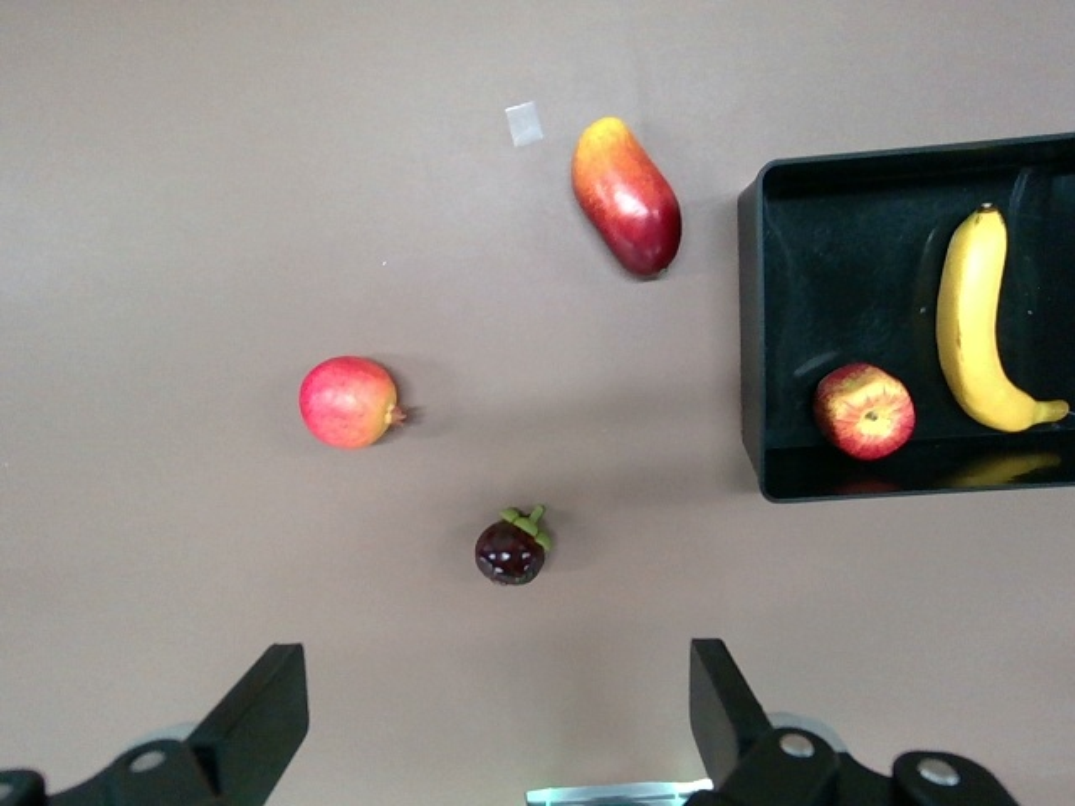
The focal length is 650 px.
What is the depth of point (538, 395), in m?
0.572
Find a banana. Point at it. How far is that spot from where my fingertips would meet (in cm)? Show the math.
Where the fingertips would meet: pixel (501, 656), depth ≈ 16.4 cm
Banana: pixel (968, 298), depth ≈ 50.3 cm
Ahead = object depth - fingertip depth = 50.3 - 16.4 = 33.9 cm
Right of the fingertips ≈ 34.2 cm
Down from the fingertips ≈ -15.0 cm
Distance = sqrt(ahead^2 + right^2 + down^2) = sqrt(33.9^2 + 34.2^2 + (-15.0)^2) = 50.4 cm
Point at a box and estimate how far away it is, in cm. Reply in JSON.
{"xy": [845, 234], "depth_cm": 52.8}
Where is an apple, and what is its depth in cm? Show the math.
Position in the image: (864, 407)
Edges: (828, 374), (899, 445)
Size in the image = sqrt((899 - 828)^2 + (445 - 374)^2) = 100 px
Actual size ≈ 7.6 cm
Depth = focal length * actual size / size in the image = 650 * 7.6 / 100 = 49.4 cm
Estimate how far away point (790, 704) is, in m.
0.638
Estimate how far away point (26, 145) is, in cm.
54.6
